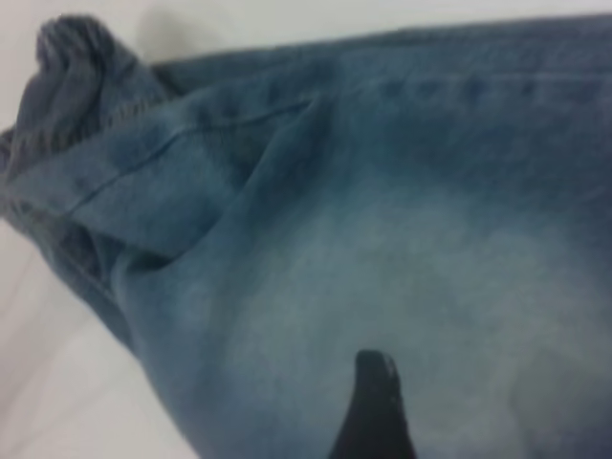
Measured from the camera, the closer of the surface at 145,392 and the surface at 44,335 is the surface at 145,392.
Between the surface at 607,182 and the surface at 52,397, the one that comes first in depth is the surface at 607,182.
Relative to the camera, the surface at 144,398 sits at a depth of 14.2 in.
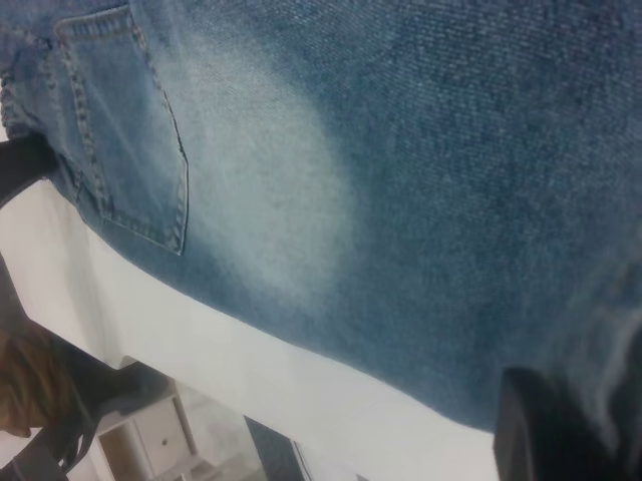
Measured from the camera, the closer of the surface at 590,454 and the surface at 506,413 is the surface at 590,454.
Between the surface at 557,84 and the surface at 529,466, the one that comes first in depth is the surface at 529,466.
Relative to the camera, the surface at 540,385 sits at a depth of 4.5 in.
